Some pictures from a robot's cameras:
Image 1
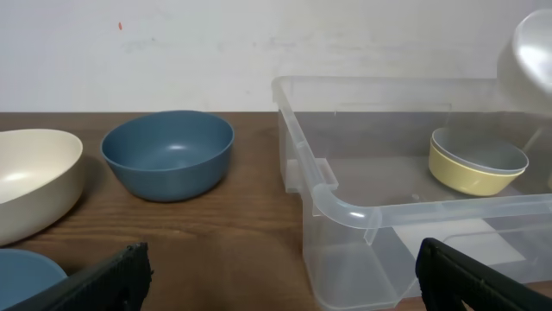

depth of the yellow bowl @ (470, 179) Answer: 357 mm
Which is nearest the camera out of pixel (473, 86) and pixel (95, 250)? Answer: Pixel (95, 250)
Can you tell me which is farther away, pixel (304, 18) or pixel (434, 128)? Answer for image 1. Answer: Pixel (304, 18)
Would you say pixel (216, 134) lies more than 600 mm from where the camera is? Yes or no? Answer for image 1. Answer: No
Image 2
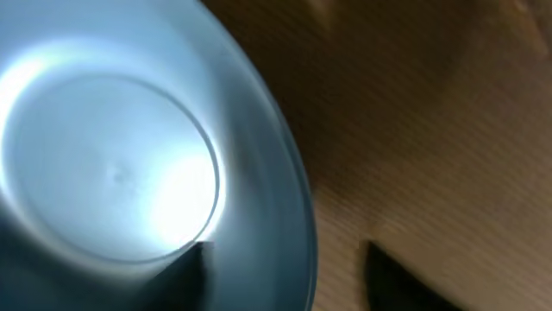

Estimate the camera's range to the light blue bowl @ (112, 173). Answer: 133 mm
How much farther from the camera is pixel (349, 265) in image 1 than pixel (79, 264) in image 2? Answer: 52 mm
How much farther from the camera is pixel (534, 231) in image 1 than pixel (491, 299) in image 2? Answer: 43 mm
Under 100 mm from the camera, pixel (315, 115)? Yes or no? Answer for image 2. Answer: No
